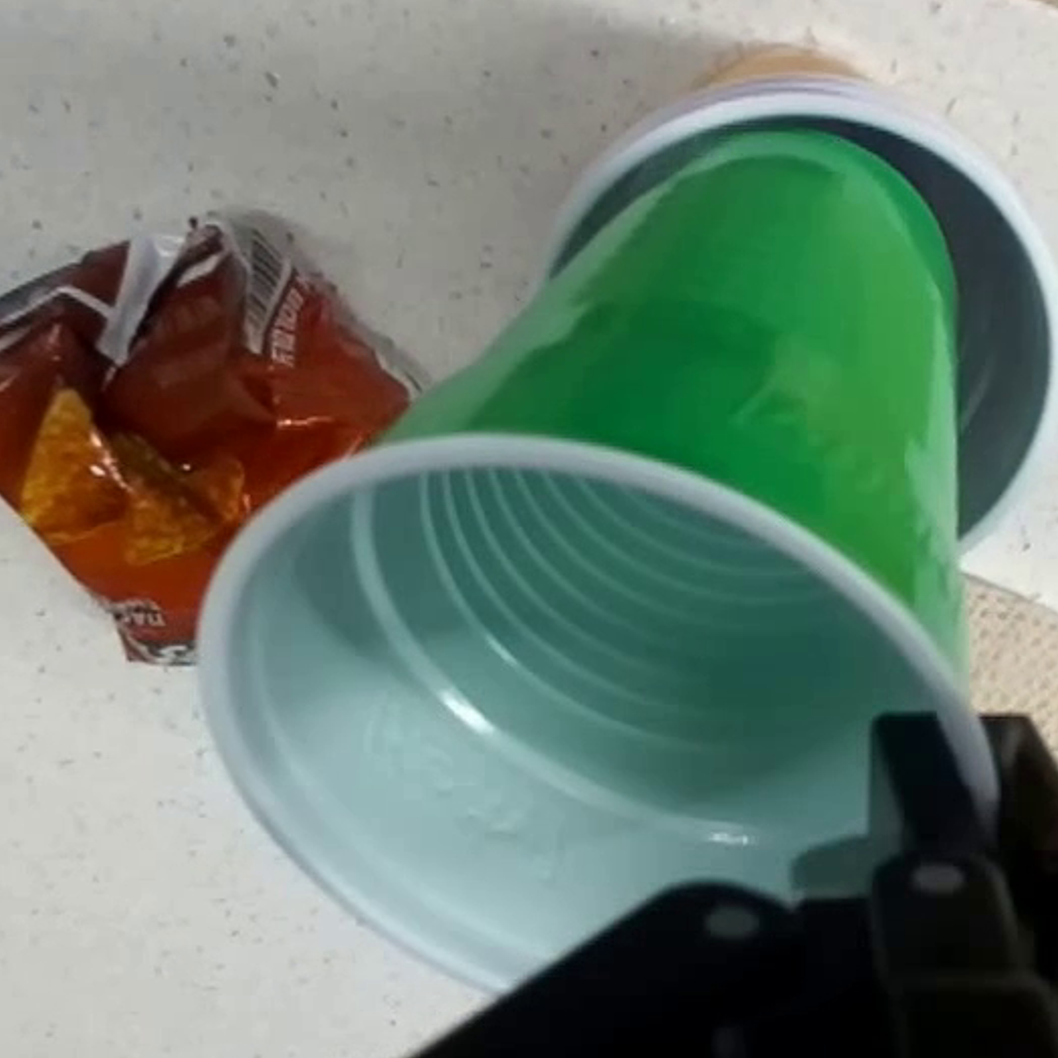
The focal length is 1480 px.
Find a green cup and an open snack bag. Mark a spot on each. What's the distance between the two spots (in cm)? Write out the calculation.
Green cup: pixel (778, 350), depth: about 15.8 cm
Open snack bag: pixel (255, 358), depth: about 34.3 cm
Difference in the image plane: about 11.6 cm
Depth difference = 34.3 - 15.8 = 18.5 cm
Distance = sqrt(difference in the image plane^2 + depth difference^2) = sqrt(11.6^2 + 18.5^2) = 21.8 cm
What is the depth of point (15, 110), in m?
0.363
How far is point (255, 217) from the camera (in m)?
0.374
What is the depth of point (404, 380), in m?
0.373
